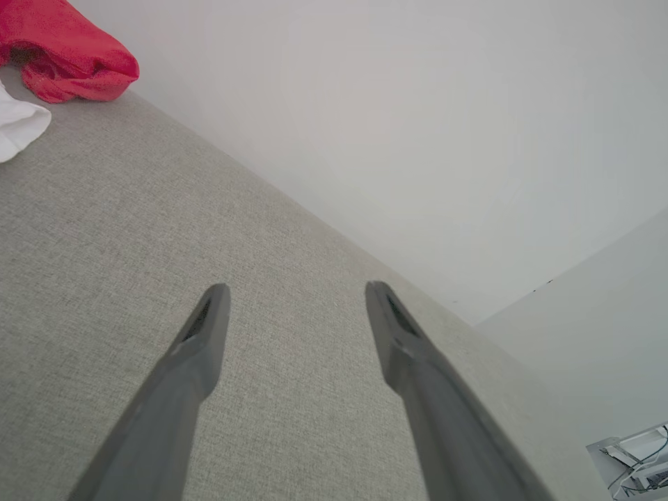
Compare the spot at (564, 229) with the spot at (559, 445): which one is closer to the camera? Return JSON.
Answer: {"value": "spot at (559, 445)"}
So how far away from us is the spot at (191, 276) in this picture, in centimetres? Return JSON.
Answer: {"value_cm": 23.6}
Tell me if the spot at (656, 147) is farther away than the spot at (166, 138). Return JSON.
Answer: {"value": true}
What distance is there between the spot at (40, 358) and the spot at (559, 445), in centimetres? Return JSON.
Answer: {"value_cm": 55.9}
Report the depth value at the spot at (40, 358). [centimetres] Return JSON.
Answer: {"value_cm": 14.9}
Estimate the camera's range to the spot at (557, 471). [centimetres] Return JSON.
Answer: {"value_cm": 40.3}
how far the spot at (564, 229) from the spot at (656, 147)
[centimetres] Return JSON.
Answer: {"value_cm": 19.3}
